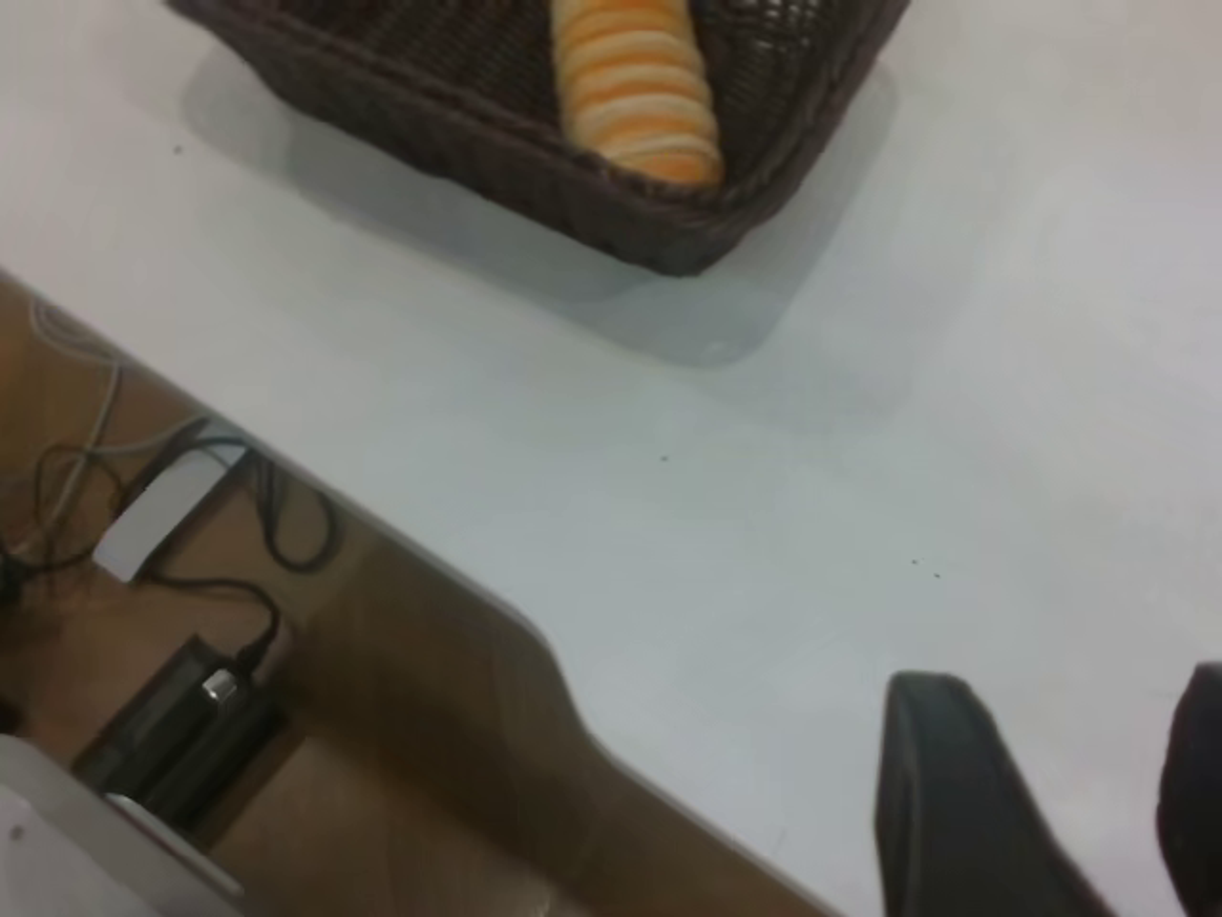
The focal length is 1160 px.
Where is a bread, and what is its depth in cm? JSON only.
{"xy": [631, 65], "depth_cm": 47.6}
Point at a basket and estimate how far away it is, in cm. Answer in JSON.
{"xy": [426, 106], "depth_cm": 42.4}
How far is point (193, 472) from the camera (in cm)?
137.3
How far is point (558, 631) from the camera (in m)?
0.437
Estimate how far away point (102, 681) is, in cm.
128.9
